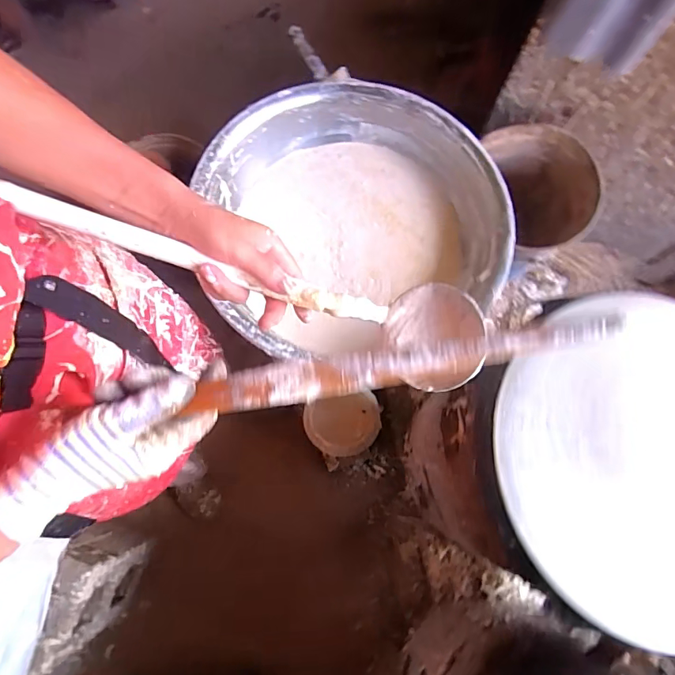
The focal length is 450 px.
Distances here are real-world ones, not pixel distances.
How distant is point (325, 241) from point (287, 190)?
5.06 inches

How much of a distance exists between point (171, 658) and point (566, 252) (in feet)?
5.369

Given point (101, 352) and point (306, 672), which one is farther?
point (306, 672)

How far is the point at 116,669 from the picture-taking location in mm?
1112

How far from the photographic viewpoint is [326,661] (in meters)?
1.128

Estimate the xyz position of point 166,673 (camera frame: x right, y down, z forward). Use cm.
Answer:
(-42.8, 83.8, 112.7)

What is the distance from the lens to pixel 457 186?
0.838m

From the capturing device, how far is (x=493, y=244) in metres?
0.761

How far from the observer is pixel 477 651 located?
677mm

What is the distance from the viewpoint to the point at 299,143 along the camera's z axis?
34.38 inches

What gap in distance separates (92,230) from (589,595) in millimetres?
574

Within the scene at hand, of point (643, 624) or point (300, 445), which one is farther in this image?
point (300, 445)

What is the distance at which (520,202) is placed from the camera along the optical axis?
1.325 meters

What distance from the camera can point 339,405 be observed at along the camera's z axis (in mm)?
904

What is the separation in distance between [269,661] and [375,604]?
0.305m

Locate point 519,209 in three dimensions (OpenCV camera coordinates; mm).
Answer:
(543, -383, 1344)

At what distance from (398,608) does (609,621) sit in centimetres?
81.1

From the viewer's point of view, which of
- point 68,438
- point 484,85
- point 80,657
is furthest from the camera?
point 484,85

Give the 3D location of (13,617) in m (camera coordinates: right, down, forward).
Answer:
(-0.481, 0.416, 0.670)

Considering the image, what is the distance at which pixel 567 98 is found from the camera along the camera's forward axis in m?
1.026

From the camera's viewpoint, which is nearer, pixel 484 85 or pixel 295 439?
pixel 295 439

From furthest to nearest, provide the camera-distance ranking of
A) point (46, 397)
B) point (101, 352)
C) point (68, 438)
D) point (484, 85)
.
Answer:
point (484, 85) > point (101, 352) > point (46, 397) > point (68, 438)

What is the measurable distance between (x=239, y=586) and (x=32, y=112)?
1216 millimetres
